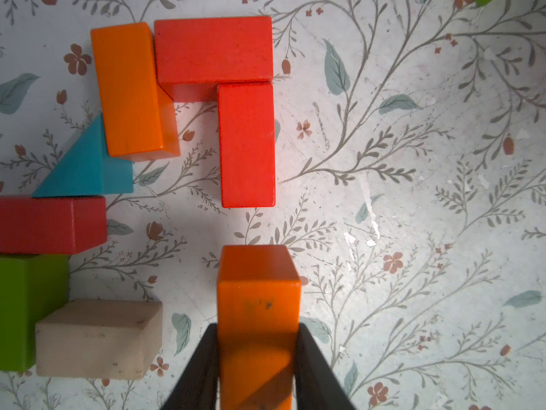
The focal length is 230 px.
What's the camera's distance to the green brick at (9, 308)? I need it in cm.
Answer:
around 12.3 cm
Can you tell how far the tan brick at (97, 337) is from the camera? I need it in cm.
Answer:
around 12.6 cm
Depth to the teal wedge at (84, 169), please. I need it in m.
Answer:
around 0.119 m
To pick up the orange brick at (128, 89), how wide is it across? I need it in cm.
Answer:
around 3.0 cm
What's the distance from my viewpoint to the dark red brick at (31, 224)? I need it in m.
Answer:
around 0.121 m
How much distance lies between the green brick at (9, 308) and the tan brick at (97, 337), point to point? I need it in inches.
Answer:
around 1.9 in
